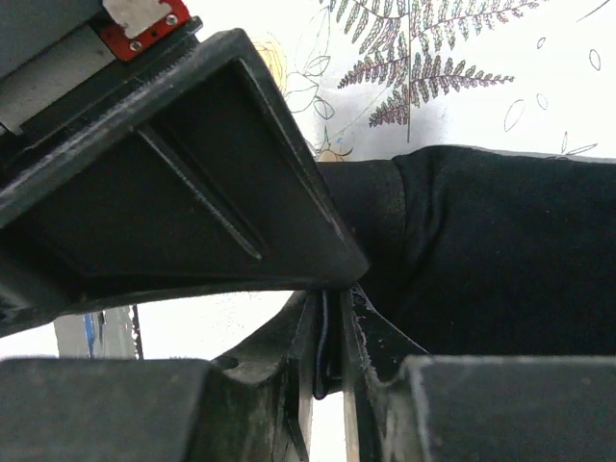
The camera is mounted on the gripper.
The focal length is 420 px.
> what depth is the underwear near (333, 337) at
Report lengths in cm.
approximately 13.9 centimetres
> Let me know the depth of the spot at pixel (299, 345). Report lengths in cm.
approximately 8.9 centimetres
> Would you say the dark cloth near (554, 260) or the spot at pixel (443, 352) is farther from the camera?
the spot at pixel (443, 352)
